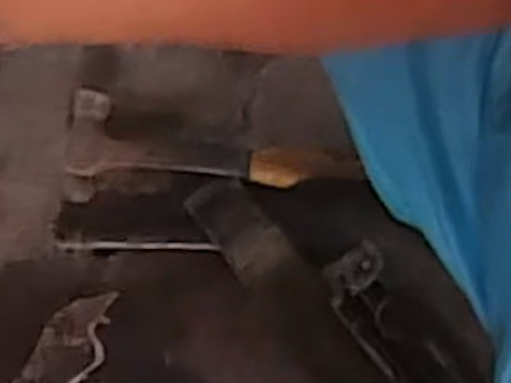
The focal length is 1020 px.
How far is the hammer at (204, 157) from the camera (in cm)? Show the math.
Edge pixels: (64, 148), (360, 161)
Actual size across the line of sight ≈ 24.8 cm
Size in pixels = √((360 − 64)² + (161 − 148)²) = 296 px
Distance from the camera = focal length × actual size / size in pixels = 1020 × 24.8 / 296 = 85.5 cm
